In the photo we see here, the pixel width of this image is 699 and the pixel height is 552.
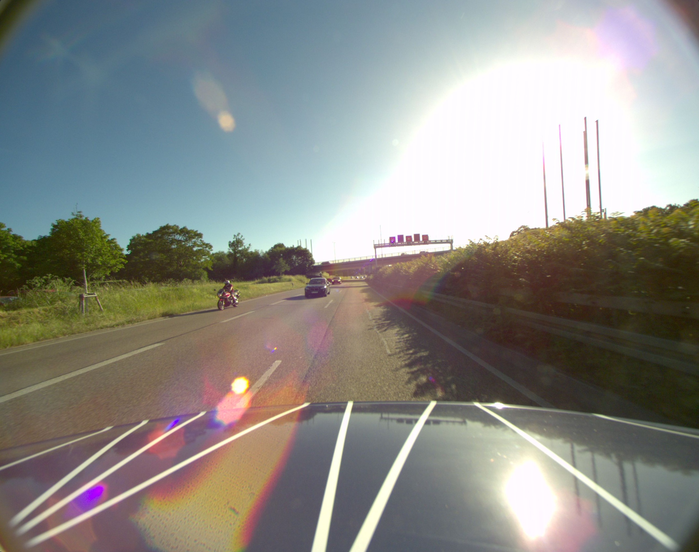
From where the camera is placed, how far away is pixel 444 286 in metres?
8.79

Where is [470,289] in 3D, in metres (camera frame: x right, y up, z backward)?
(3.30, -0.28, -6.78)

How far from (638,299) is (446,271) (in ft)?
20.2

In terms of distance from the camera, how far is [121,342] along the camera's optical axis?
7294 mm

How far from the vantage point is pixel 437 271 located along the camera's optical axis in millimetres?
10729

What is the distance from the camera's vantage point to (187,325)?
9.65 metres

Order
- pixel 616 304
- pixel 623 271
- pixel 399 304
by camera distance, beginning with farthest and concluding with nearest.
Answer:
pixel 399 304, pixel 623 271, pixel 616 304

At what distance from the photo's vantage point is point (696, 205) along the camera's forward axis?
76.7m

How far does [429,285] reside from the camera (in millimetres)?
11103

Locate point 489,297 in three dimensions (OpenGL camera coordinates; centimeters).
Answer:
(354, -47, -625)

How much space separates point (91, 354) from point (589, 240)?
11.7 metres

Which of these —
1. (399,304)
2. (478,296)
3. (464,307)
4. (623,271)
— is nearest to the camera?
(623,271)

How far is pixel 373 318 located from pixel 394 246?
46.1 metres

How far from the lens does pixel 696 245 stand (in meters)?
2.71

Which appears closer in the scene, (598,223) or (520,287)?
(598,223)

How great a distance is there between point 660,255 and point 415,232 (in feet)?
173

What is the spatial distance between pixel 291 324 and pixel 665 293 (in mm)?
8612

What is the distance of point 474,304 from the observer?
298 inches

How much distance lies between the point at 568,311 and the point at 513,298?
137 centimetres

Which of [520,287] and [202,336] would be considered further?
[202,336]

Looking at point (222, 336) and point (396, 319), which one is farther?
point (396, 319)

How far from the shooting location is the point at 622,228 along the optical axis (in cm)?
444

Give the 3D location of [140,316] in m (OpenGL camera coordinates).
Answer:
(-10.06, -1.80, -11.74)
